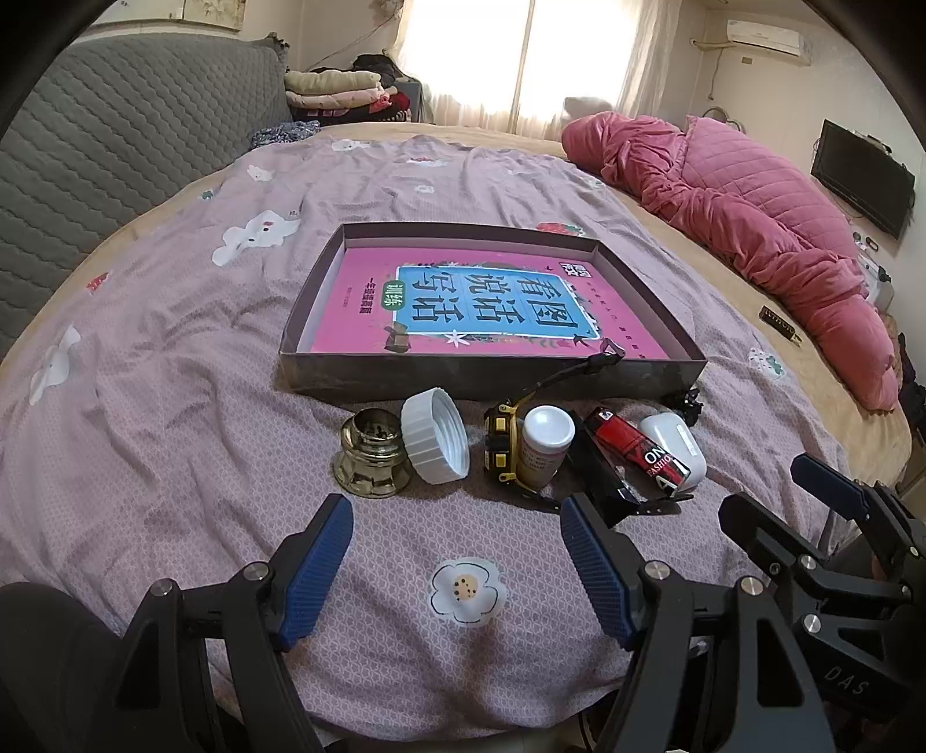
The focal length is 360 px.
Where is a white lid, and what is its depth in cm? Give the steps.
Location: (432, 424)
Endpoints: (424, 392), (445, 482)
Apparent span = √((445 − 424)² + (482 − 392)²) = 92 px
True span ≈ 4.7 cm
Distance from the camera = focal length × true span ÷ apparent span = 360 × 4.7 ÷ 92 = 18.4 cm
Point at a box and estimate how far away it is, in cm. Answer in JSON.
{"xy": [400, 309], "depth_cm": 27.7}
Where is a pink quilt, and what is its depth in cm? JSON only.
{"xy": [715, 184], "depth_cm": 62.1}
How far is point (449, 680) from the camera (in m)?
0.123
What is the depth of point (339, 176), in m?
0.536
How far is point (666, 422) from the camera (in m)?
0.222
